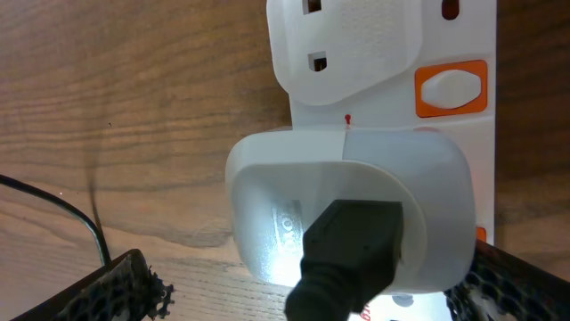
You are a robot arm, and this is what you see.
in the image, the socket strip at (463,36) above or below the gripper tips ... above
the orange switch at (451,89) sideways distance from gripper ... right 2.0 in
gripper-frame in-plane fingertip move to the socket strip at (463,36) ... right 2.1 in, up 2.7 in
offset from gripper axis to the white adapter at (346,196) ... right 0.6 in, up 1.3 in
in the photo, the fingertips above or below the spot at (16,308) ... above
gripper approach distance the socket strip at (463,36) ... 0.8 in
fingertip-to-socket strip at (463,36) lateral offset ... right 2.1 in
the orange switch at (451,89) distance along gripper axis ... 0.7 in
